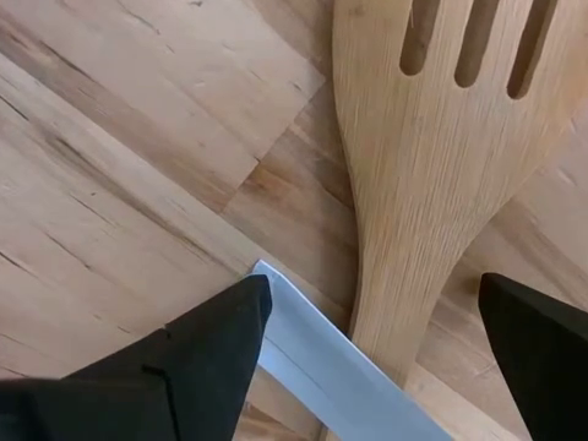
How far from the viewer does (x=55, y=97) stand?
0.097m

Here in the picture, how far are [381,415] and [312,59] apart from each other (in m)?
0.103

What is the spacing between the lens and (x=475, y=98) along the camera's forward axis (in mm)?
81

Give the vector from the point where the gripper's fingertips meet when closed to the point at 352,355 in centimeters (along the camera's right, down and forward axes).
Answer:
(-0.7, 2.0, 0.4)

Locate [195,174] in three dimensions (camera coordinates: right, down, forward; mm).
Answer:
(-24, -11, 100)

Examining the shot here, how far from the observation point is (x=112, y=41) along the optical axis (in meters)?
0.092

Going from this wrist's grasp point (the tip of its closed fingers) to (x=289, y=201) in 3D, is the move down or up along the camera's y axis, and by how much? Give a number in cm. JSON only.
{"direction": "up", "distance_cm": 2.3}

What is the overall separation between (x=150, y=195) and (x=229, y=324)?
0.041 meters

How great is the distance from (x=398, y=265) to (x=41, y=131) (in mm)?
91

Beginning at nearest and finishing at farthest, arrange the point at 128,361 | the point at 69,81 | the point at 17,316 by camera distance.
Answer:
the point at 128,361 < the point at 69,81 < the point at 17,316

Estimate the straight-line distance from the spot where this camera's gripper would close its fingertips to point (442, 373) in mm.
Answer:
36

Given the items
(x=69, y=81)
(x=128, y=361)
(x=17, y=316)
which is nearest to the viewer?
(x=128, y=361)

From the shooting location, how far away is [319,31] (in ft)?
0.284

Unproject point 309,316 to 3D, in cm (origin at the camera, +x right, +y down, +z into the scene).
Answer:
(0.5, 2.6, 10.9)

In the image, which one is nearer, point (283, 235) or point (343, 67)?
point (343, 67)

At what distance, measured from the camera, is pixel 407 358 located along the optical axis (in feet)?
0.355

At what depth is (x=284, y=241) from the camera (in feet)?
0.343

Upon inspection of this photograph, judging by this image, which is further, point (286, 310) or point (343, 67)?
point (286, 310)

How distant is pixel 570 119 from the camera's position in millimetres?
87

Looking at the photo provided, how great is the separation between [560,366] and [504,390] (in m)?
0.056

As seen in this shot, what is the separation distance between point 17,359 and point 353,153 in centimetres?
11.2

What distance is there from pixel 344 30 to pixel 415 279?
6.1cm

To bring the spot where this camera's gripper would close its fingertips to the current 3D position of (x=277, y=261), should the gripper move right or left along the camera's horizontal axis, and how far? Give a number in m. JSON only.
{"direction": "left", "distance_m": 0.027}

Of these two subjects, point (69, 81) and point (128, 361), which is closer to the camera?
point (128, 361)

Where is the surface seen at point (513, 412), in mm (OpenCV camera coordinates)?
(70, 61, 119)

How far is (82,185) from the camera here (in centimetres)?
10.4

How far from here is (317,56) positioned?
3.48 inches
